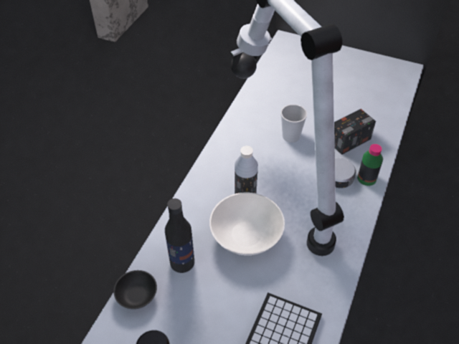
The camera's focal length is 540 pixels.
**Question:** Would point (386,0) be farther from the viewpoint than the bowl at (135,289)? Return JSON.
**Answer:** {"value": true}

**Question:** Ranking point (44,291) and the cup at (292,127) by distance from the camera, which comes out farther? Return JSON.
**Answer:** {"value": "point (44,291)"}

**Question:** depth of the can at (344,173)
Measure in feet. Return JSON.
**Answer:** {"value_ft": 4.7}

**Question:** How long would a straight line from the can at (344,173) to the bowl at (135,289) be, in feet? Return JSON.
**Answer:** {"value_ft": 2.0}

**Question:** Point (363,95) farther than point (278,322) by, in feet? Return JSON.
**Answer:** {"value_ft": 1.7}

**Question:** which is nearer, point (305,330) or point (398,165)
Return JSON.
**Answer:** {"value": "point (305,330)"}

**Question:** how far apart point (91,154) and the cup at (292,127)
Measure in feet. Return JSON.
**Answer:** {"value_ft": 3.9}

